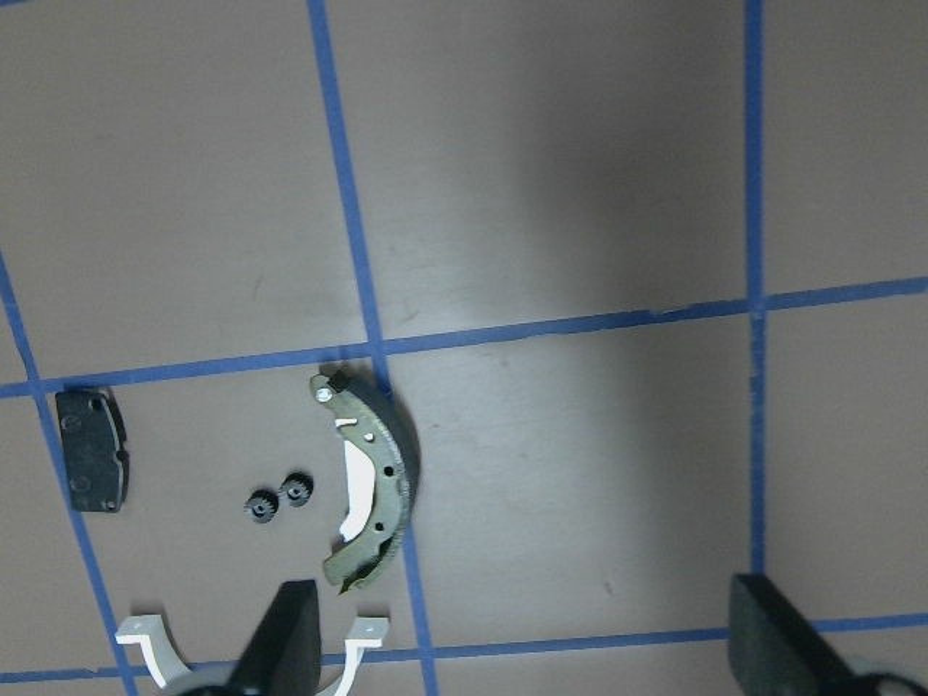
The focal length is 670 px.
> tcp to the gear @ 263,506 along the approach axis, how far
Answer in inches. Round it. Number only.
12
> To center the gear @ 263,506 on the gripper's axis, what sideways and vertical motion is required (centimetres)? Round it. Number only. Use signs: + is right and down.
[-16, 9]
